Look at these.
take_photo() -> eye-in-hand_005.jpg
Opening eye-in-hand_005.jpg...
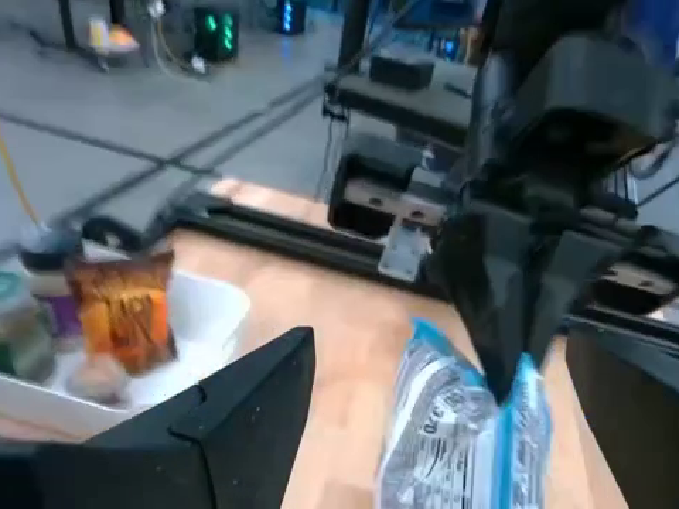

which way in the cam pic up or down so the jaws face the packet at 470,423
down
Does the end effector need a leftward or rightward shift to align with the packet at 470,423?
right
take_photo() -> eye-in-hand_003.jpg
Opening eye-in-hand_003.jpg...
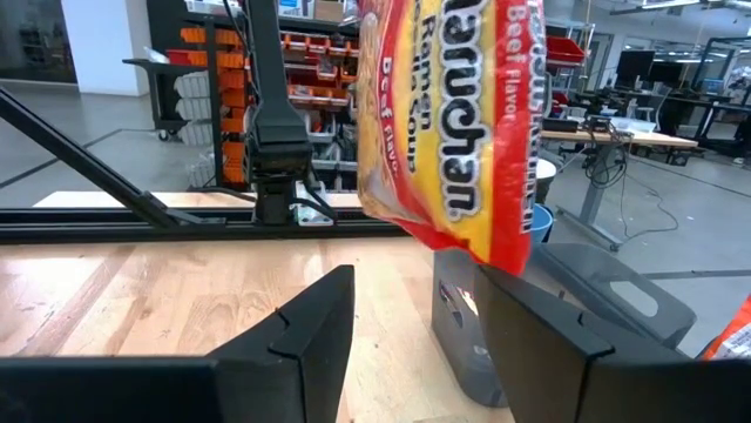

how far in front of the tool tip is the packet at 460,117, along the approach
2.4 cm
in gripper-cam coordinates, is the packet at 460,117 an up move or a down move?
up
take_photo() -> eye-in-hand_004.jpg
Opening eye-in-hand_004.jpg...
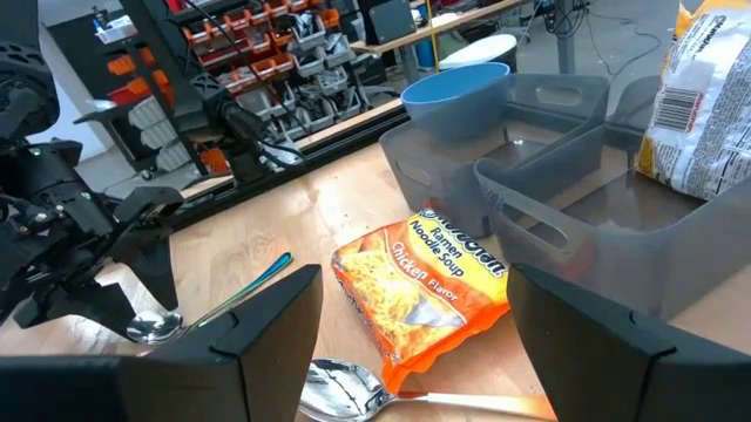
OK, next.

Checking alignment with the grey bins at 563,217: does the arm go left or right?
right
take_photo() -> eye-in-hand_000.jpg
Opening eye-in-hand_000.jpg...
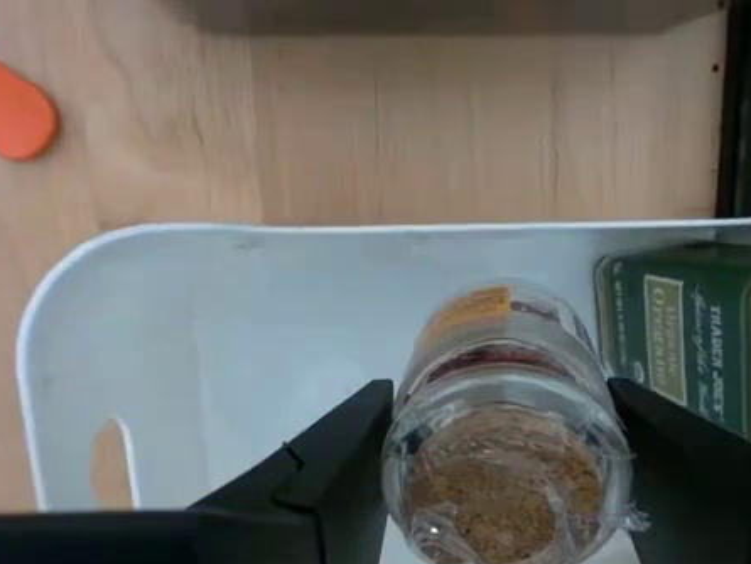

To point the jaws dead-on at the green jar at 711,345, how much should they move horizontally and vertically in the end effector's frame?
right: 5.2 cm and up: 0.2 cm
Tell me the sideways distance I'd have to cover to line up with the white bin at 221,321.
left: 8.0 cm
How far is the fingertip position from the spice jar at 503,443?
2.9 cm
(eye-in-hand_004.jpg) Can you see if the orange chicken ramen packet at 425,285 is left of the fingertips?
nope
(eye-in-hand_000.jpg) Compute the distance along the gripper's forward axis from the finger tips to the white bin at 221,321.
6.3 cm
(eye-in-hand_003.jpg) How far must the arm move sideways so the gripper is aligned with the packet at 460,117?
right: 1.5 cm
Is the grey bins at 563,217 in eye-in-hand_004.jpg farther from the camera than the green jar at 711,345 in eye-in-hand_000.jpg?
yep
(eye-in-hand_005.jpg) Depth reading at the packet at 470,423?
16.4 cm
